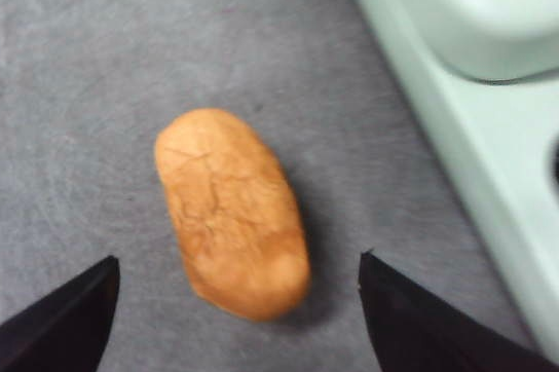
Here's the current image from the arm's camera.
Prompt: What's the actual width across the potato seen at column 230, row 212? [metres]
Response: That'd be about 0.050 m.

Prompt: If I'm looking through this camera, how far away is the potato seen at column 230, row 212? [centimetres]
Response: I'd estimate 17.6 cm.

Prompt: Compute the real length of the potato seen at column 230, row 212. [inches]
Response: 3.5 in end to end.

